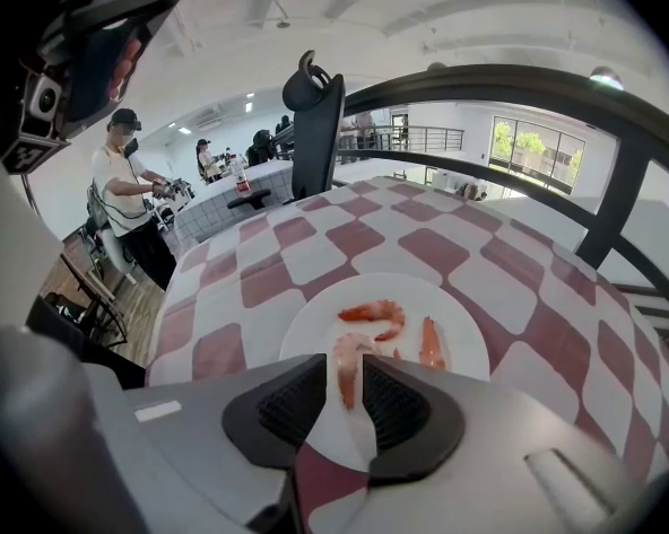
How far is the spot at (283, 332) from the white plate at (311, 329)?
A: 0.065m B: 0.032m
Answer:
B
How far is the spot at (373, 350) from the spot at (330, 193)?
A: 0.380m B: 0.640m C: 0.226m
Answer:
A
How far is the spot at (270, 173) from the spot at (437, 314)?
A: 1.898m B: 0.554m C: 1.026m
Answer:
C
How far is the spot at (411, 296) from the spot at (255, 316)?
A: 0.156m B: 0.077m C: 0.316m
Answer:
A
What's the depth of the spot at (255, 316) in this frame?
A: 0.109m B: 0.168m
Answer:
B
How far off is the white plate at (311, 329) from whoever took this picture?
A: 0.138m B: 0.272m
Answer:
A
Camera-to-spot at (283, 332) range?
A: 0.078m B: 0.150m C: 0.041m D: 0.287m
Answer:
B
